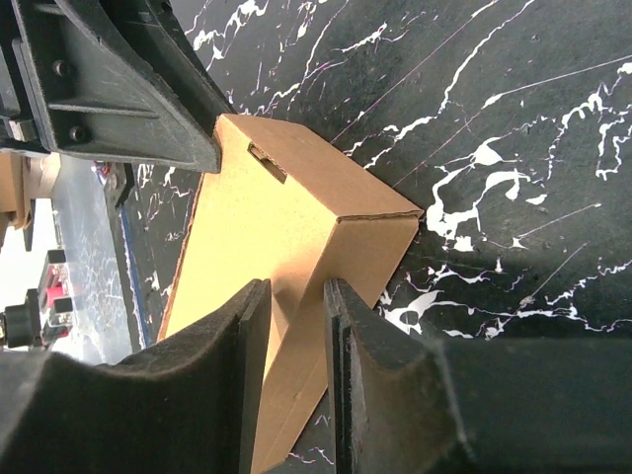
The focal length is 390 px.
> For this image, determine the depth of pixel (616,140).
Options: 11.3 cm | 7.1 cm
11.3 cm
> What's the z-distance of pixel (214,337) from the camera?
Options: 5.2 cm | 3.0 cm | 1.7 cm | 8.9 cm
8.9 cm
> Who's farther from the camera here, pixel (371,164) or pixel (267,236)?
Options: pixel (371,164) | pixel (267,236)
pixel (371,164)
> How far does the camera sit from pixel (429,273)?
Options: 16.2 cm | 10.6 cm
16.2 cm
